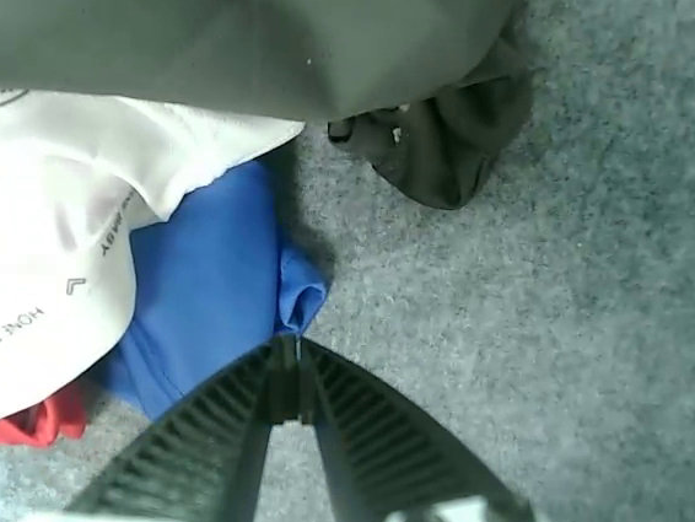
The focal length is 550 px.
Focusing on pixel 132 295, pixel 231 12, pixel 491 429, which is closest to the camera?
pixel 231 12

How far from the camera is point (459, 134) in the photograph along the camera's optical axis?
0.556 feet

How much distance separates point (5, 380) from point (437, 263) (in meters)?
0.139

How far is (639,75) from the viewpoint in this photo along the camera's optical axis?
183mm

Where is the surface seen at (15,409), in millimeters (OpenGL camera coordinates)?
(-96, -43, -158)

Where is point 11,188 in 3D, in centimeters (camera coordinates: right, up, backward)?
(-7.5, 1.6, -12.2)

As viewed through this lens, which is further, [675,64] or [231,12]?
[675,64]

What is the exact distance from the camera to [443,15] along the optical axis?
0.432 ft

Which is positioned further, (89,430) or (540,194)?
(89,430)

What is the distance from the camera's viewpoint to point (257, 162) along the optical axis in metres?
0.169

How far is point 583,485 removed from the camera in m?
0.211

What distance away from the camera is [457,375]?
0.207 m

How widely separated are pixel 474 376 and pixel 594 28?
0.408 ft

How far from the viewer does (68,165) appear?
0.407 ft

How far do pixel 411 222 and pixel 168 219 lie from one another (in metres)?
0.083

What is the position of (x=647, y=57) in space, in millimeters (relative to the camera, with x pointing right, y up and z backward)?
(97, 66, -182)

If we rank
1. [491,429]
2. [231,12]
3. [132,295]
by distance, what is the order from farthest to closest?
[491,429] > [132,295] > [231,12]

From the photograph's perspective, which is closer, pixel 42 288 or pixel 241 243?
pixel 42 288

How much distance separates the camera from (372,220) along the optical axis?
0.198m

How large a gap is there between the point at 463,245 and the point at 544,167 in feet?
0.122

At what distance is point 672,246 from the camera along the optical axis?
0.194 meters

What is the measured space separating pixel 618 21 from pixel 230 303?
15.3 centimetres

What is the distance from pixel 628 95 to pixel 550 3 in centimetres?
3.9
